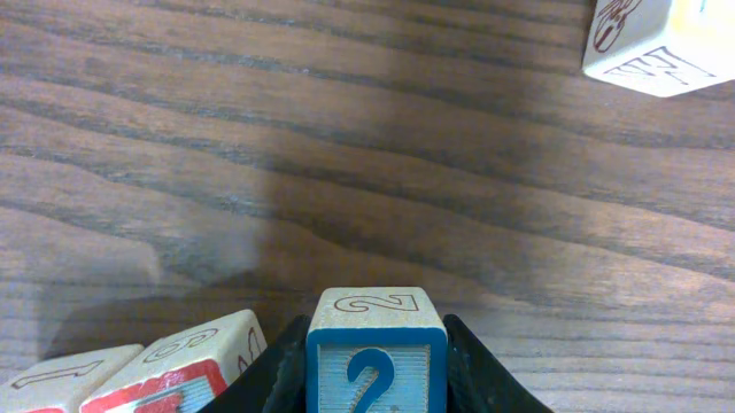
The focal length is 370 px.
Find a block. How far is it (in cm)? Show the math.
Location: (376, 339)
Endpoints: (307, 349), (447, 349)
Size in the image = 447 - 307 = 140 px
Real size: about 2.9 cm
Distance from the camera = focal length * real size / size in the image = 370 * 2.9 / 140 = 7.7 cm
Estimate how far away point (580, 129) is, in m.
0.109
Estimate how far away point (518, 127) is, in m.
0.108
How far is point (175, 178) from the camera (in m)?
0.102
